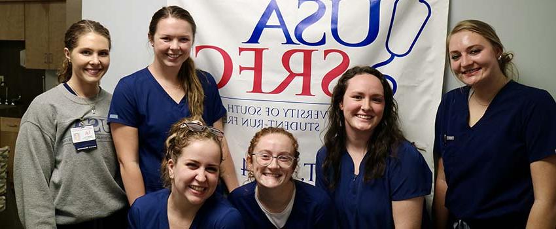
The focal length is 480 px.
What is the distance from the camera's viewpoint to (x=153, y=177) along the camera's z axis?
5.74 feet

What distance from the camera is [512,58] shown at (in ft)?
5.69

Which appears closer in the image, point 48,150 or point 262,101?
point 48,150

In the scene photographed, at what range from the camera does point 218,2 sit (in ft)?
6.70

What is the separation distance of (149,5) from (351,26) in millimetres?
927

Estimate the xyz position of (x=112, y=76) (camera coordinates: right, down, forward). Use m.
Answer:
(-0.78, -0.18, 2.27)

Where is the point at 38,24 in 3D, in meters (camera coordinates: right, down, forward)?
(-2.24, -0.84, 4.51)

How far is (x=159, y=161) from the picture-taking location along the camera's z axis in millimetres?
1761

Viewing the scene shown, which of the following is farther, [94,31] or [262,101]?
[262,101]

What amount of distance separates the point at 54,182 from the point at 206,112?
1.92ft

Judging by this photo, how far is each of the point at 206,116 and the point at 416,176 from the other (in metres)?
0.80

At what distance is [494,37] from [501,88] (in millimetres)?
165

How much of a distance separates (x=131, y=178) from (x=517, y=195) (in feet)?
4.21

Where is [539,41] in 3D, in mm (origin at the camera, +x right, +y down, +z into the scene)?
(956, -266, 1754)

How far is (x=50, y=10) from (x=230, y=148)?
3179 millimetres

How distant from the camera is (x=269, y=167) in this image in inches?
58.8

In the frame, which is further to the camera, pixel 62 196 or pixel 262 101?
pixel 262 101

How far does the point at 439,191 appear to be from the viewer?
1797 millimetres

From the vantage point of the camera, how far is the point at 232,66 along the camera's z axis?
2.05 m

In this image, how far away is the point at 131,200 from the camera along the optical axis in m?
1.71

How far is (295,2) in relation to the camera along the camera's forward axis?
1941 millimetres
